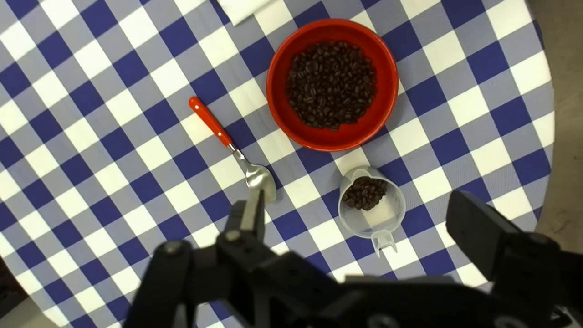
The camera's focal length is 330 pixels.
Q1. What does the bowl at (326,30) measure across (inches)? Round it.
A1. 6

Q2. Say the depth of the bowl at (326,30). Answer in inches. Round it.
A2. 16

